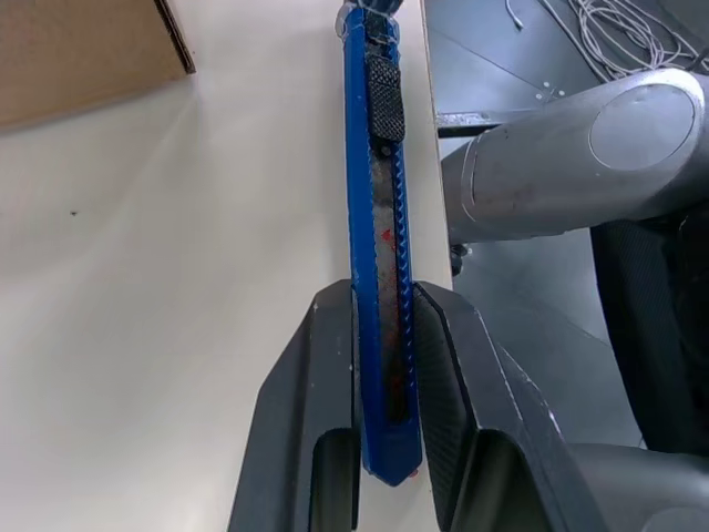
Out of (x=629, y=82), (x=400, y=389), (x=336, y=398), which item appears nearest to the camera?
(x=336, y=398)

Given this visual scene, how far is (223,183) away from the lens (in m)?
0.123

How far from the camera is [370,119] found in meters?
0.110

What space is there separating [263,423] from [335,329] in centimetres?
2.0

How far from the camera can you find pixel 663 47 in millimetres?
1156

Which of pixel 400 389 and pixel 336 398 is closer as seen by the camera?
pixel 336 398

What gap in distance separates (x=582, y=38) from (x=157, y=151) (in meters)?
1.409

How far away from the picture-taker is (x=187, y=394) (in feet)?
0.354

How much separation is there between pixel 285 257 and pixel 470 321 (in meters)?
0.056

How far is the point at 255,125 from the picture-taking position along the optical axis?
128mm

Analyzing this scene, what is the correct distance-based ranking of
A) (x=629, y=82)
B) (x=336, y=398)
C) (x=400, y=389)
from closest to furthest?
(x=336, y=398) → (x=400, y=389) → (x=629, y=82)

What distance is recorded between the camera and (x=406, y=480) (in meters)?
0.096

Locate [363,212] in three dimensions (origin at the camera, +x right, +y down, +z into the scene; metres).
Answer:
(0.002, -0.013, 0.101)

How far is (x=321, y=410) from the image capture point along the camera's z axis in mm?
62

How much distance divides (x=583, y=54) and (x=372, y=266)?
139.5cm

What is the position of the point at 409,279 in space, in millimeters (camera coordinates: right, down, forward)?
(13, 3, 101)

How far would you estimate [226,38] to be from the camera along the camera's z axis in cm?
13.8

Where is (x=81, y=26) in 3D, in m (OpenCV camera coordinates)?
(-0.060, -0.053, 0.094)

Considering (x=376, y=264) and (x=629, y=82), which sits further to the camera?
(x=629, y=82)

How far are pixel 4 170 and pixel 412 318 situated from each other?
0.407 feet

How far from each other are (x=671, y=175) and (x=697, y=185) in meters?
0.017

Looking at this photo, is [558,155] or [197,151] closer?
[197,151]

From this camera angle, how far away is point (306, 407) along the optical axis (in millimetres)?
62
